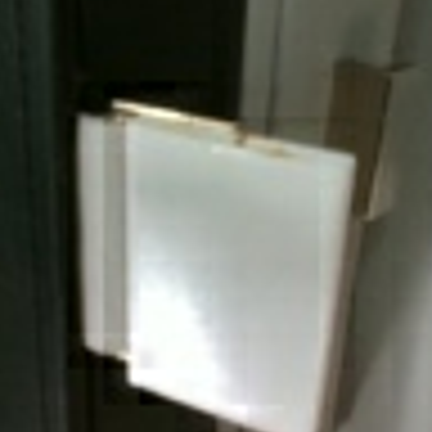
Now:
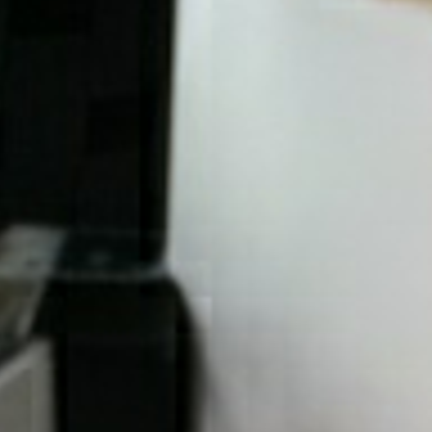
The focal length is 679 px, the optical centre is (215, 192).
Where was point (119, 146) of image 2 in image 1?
out of view
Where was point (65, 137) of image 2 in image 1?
out of view
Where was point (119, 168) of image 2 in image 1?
out of view
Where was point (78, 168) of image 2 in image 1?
out of view
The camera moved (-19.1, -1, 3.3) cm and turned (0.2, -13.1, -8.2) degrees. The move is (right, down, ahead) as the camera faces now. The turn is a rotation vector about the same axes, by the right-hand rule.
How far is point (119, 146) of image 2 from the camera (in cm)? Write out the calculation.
Match in image 1: out of view, so can't triangulate
Estimated depth ≈ 31.1 cm
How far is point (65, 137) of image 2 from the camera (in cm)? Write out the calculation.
Match in image 1: out of view, so can't triangulate
Estimated depth ≈ 29.3 cm
